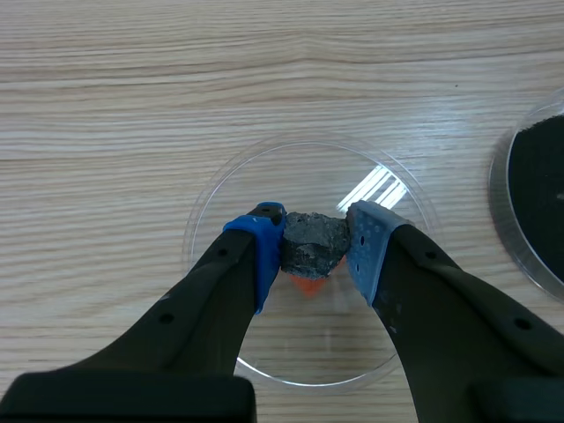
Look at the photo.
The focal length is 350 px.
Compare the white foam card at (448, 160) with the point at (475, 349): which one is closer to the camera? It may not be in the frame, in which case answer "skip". skip
Given 30cm, is the point at (112, 256) nearer the camera than that? Reply YES or NO. YES
